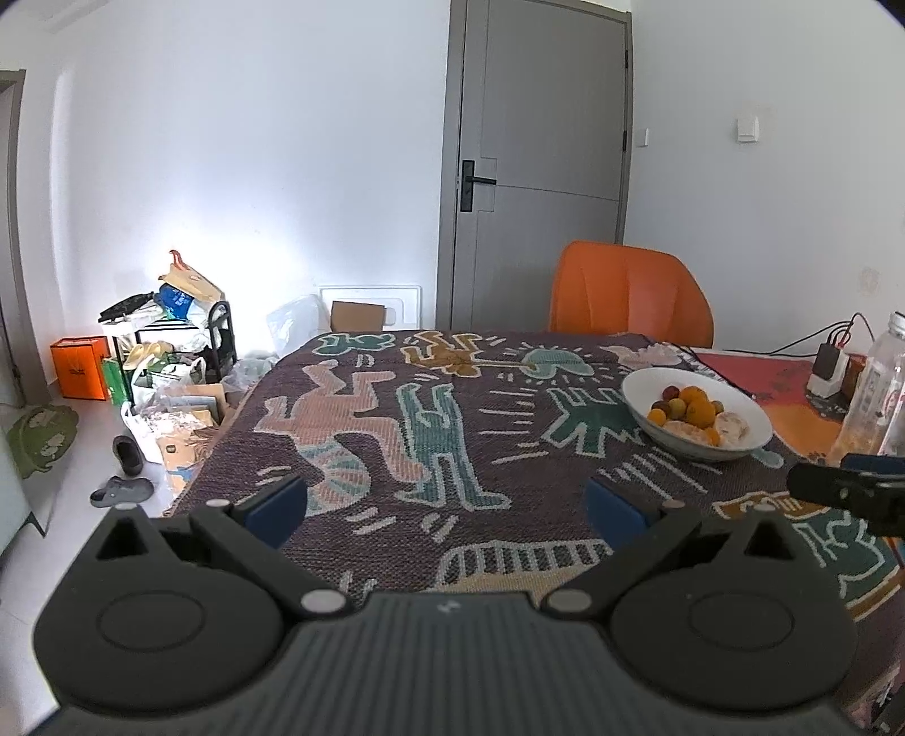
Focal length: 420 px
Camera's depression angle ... 24°
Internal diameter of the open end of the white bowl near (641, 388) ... 0.184 m
